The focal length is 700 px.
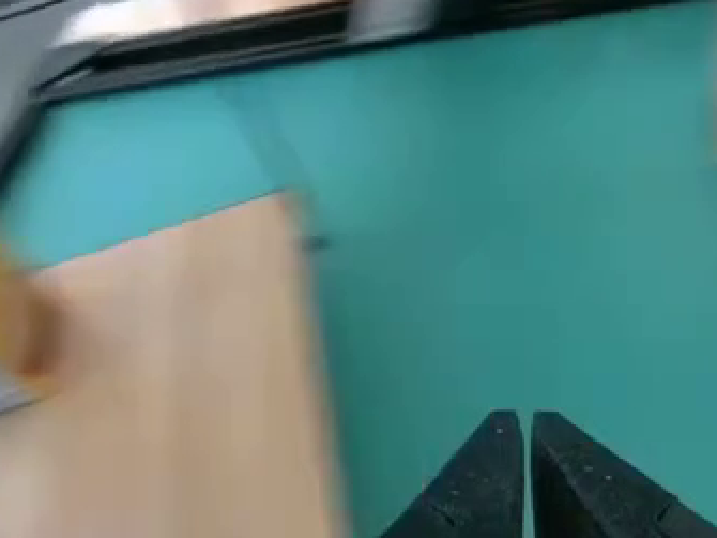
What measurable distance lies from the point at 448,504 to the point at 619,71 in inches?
17.67

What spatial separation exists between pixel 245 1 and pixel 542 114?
1.064 feet

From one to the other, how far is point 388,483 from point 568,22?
0.37 m

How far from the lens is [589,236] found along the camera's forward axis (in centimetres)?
37.5

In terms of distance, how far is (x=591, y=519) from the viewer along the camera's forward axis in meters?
0.07

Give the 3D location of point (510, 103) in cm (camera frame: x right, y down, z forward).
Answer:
(10.4, -11.1, 46.8)

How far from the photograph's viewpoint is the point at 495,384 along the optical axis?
1.095 feet

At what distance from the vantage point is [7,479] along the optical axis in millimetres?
335

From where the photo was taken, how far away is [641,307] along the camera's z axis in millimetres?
336

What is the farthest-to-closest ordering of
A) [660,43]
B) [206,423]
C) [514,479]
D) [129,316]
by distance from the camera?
[660,43] → [129,316] → [206,423] → [514,479]

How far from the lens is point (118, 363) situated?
362 millimetres

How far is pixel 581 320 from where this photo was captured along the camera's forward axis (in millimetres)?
342

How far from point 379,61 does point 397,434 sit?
1.045 ft

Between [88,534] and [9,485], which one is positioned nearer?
[88,534]

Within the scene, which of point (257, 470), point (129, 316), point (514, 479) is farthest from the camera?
point (129, 316)

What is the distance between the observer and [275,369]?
1.082 feet

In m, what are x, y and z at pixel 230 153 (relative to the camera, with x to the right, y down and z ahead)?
(-0.089, -0.082, 0.522)

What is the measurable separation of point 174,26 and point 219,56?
8.0 centimetres

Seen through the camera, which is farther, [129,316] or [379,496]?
[129,316]

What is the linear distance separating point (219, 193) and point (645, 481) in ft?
1.46

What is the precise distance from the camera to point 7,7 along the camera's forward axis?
313.0 cm

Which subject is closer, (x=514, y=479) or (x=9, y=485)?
(x=514, y=479)

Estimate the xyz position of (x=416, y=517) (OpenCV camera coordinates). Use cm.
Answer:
(0.6, 2.5, 6.9)
